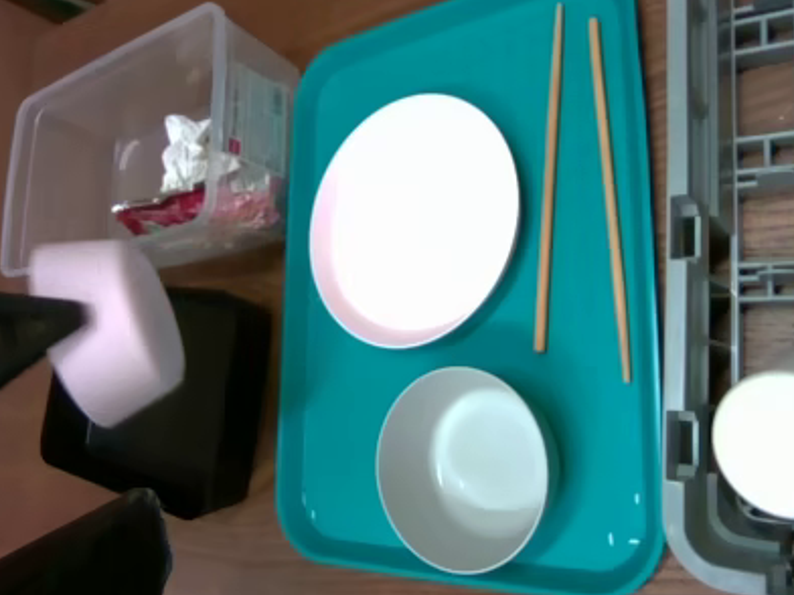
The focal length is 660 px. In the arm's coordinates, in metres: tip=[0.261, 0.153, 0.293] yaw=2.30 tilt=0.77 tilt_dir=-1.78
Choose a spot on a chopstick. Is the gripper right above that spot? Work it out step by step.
Chopstick: pixel (594, 25)
Spot straight below the gripper: (759, 434)
Error right in the image ≈ -0.087 m
Error up in the image ≈ 0.264 m
Image right, in the arm's axes = (cos(yaw), sin(yaw)) = (cos(2.30), sin(2.30)) = (-0.666, 0.746)
Image up, in the arm's axes = (-sin(yaw), cos(yaw)) = (-0.746, -0.666)
Move = error right × image right + error up × image up = -0.087 × (-0.666, 0.746) + 0.264 × (-0.746, -0.666) = (-0.139, -0.241) m
New position = tip + move = (0.261, 0.153) + (-0.139, -0.241) = (0.122, -0.088) m
Length of the move = √((-0.139)² + (-0.241)²) = 0.278 m
Lined up (within 0.02 m)? 0.278 ≥ 0.02, so no
